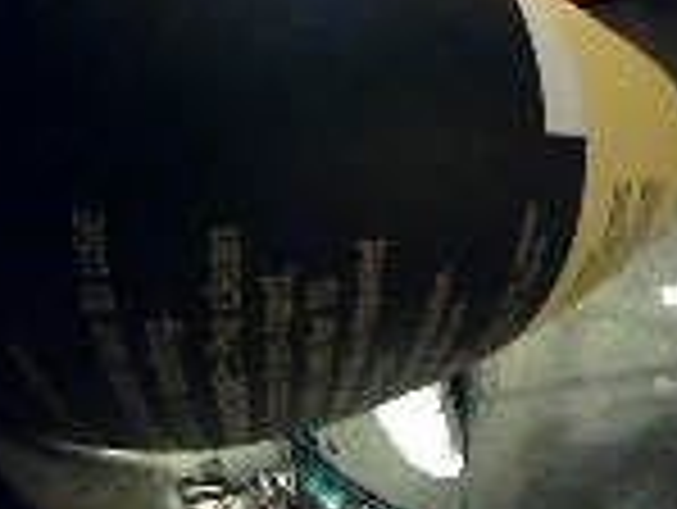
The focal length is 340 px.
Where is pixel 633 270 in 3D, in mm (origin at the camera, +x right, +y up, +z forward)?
(164, -28, 161)

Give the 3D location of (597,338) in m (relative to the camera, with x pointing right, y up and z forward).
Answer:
(0.148, -0.069, 0.186)

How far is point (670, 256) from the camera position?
5.58 inches

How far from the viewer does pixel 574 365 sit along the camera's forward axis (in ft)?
0.66

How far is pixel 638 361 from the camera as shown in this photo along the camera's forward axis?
167mm

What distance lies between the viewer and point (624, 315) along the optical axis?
0.557 feet

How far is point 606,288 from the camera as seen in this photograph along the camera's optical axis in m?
0.18

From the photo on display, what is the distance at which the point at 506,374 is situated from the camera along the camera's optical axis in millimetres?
240

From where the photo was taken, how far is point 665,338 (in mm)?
152

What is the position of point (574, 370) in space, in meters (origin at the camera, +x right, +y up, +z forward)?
(0.138, -0.091, 0.201)

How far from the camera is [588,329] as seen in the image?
18.9 centimetres

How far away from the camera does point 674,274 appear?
0.464 ft
